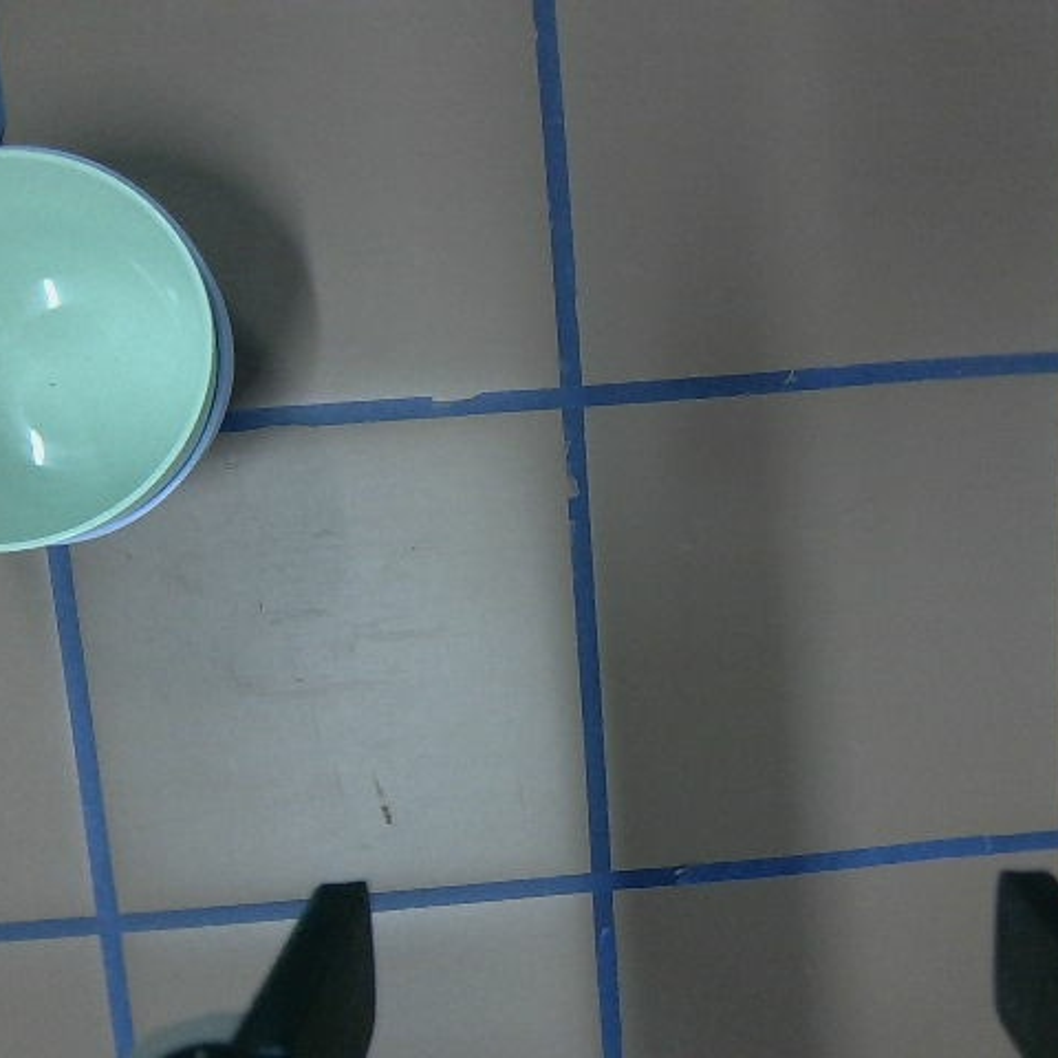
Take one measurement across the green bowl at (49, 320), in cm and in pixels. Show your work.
Real size: about 15.4 cm
Edge pixels: (50, 150), (50, 543)
Apparent size = 543 - 150 = 393 px
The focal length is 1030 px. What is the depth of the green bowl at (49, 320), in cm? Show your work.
Depth = focal length * real size / apparent size = 1030 * 15.4 / 393 = 40.4 cm
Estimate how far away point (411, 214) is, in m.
0.453
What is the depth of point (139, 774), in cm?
49.6
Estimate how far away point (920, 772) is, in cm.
52.9
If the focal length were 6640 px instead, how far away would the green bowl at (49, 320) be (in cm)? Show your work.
Depth = focal length * real size / apparent size = 6640 * 15.4 / 393 = 260.2 cm
